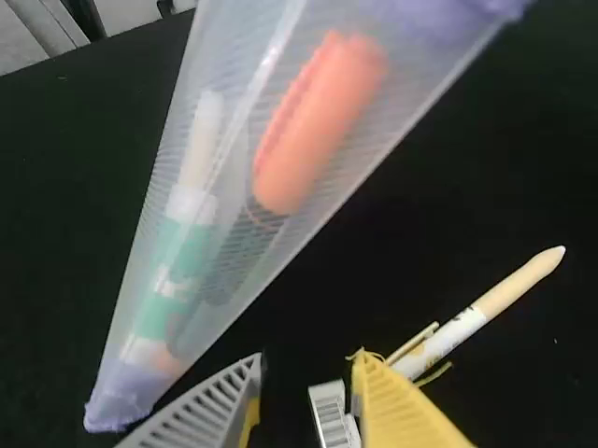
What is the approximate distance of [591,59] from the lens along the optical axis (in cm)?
28.1

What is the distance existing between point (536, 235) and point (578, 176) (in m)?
0.05

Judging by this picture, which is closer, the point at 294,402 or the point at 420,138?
the point at 294,402

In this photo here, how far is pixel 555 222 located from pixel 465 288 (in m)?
0.06

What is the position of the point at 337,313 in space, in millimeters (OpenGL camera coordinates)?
(24, -47, -212)

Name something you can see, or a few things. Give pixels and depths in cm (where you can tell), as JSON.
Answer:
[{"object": "pouch", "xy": [234, 187]}, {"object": "green-and-white marker", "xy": [182, 253]}, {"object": "pen", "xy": [495, 297], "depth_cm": 21.1}]

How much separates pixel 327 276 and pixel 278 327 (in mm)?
36

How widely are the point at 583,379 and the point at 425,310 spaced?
7.4cm

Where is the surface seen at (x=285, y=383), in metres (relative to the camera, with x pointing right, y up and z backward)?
(-0.002, -0.073, -0.190)

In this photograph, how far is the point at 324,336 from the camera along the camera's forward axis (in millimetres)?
207

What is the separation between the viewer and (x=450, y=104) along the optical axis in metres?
0.27

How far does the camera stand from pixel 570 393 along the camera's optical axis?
190 millimetres

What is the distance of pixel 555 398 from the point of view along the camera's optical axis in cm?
19.0

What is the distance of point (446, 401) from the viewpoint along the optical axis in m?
0.19

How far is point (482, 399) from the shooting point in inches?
7.52

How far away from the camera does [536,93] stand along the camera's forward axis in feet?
0.88
